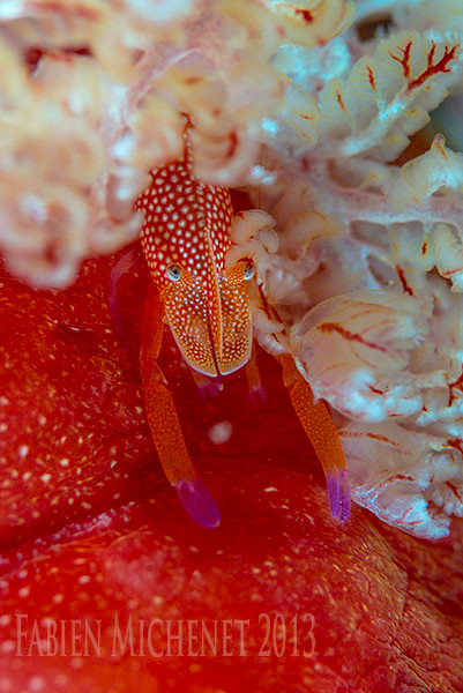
Point column 424, row 519 and the orange shrimp at column 208, row 326 are 0.8 centimetres apart.
The distance from the camera to the orange shrimp at column 208, row 326 is 2.7 centimetres.
From where the picture was taken, point column 137, row 168 is about 2.2 centimetres away.
